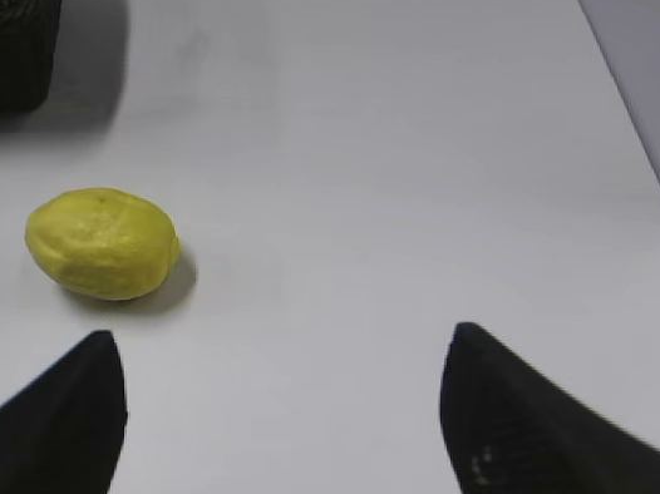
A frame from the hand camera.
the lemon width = 8.4 centimetres.
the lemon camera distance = 33.7 centimetres.
